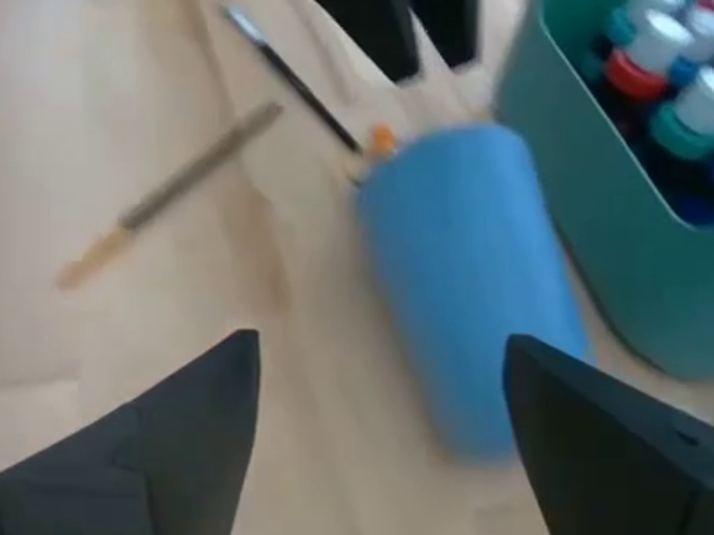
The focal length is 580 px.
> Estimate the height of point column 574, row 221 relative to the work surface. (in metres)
0.019 m
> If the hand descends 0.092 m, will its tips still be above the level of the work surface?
Yes
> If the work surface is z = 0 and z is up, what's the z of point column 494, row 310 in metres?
0.062 m
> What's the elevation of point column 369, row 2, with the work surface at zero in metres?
0.129 m
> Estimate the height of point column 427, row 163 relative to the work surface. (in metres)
0.080 m
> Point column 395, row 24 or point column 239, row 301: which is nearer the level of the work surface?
Point column 239, row 301
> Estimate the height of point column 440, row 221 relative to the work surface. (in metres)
0.071 m
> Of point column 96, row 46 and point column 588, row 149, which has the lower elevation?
Point column 96, row 46
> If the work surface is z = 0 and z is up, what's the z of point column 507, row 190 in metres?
0.082 m
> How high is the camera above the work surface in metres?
0.220 m
